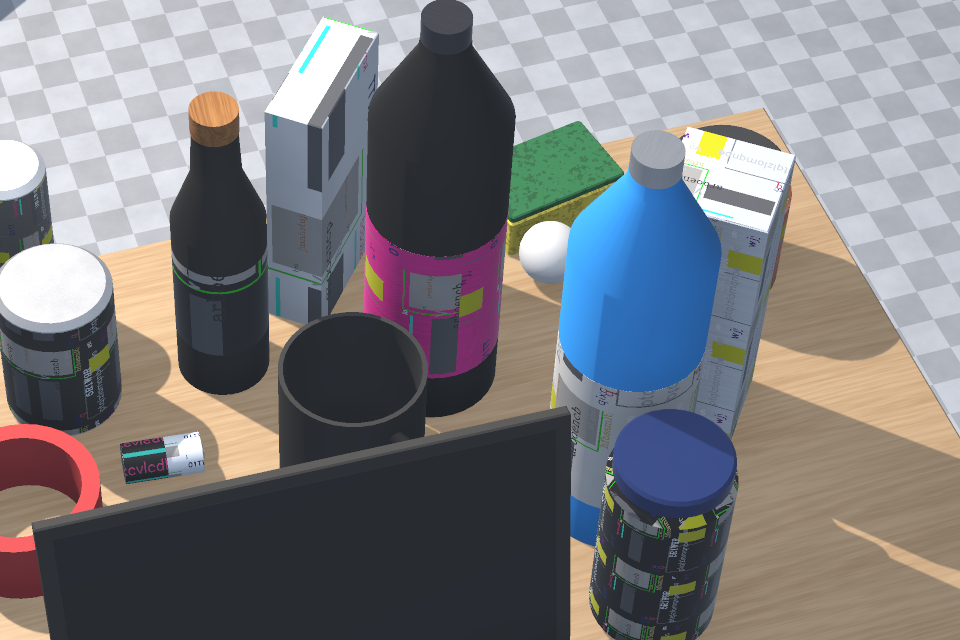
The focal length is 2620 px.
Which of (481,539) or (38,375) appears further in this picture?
(38,375)

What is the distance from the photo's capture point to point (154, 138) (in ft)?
9.514

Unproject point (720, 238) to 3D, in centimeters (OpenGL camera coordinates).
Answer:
(14.2, 4.8, -155.0)

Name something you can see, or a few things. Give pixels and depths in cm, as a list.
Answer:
- can (59, 338): 160.2 cm

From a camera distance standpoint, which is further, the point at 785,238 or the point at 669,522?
the point at 785,238

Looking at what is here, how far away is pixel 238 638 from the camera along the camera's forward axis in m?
1.484

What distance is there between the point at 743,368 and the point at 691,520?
0.172 meters

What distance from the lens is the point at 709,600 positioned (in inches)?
61.81

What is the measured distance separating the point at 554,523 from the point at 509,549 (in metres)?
0.030

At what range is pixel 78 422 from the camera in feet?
5.467

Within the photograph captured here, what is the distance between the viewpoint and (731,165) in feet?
5.144

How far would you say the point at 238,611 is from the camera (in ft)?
4.828

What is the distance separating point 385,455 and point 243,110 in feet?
5.063

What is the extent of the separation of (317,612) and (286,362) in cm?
17.7

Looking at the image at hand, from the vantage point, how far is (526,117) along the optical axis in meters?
2.949

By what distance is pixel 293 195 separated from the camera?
5.442ft

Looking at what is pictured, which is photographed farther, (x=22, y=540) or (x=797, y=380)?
(x=797, y=380)

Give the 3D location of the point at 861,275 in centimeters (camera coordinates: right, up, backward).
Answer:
(26.3, 3.1, -180.3)
